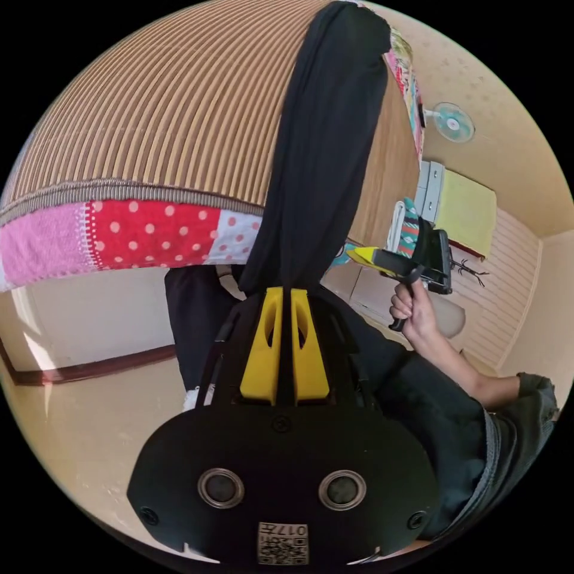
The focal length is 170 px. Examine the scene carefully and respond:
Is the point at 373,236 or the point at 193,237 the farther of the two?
the point at 373,236

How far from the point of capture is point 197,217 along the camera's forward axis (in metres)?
0.14

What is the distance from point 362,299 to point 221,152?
3022mm

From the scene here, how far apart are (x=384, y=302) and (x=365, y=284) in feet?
1.51

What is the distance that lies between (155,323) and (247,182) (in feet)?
2.93

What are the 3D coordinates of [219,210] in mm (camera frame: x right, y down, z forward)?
(-69, -80, 147)

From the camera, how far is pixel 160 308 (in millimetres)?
696

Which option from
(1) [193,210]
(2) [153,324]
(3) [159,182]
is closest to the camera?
(3) [159,182]

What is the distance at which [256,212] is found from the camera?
0.18 metres

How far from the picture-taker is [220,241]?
0.17 metres

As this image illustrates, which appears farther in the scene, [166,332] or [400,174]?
[166,332]

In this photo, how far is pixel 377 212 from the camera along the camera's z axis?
18.14 inches

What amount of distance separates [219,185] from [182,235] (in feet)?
0.20

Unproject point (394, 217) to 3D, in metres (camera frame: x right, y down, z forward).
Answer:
(0.509, -0.360, 0.676)

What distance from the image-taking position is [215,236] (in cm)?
16.5

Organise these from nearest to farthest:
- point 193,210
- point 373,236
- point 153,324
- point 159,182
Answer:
1. point 159,182
2. point 193,210
3. point 373,236
4. point 153,324

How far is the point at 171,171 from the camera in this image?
96 millimetres

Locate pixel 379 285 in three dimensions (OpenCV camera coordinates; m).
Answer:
(1.488, -0.106, 2.547)

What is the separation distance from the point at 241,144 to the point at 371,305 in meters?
3.00

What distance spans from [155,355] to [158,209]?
0.97 m

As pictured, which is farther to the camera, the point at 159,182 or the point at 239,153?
the point at 239,153

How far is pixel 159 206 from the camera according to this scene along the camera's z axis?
4.16 inches

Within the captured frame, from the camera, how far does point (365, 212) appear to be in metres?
0.39
